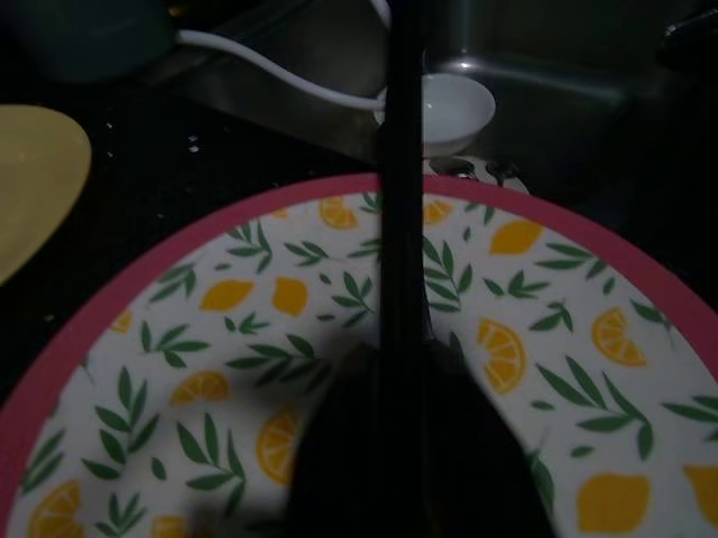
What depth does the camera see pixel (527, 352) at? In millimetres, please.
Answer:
Roughly 141mm.
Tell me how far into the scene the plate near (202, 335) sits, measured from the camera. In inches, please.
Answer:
Roughly 6.2in from the viewpoint.
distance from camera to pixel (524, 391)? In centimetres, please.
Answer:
I'd estimate 13.4cm.
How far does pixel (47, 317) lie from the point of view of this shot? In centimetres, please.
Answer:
It's roughly 18.4cm from the lens.
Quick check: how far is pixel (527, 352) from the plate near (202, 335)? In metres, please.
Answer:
approx 0.109m
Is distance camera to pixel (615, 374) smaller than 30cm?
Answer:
Yes.
